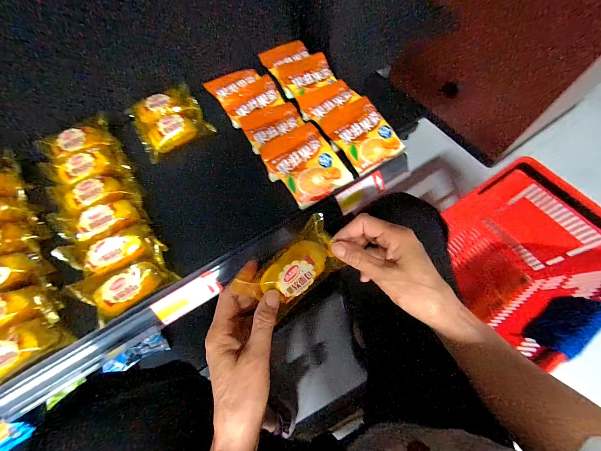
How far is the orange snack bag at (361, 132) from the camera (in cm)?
45.7
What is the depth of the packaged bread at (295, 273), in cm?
28.1
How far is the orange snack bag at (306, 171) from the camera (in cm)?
43.3
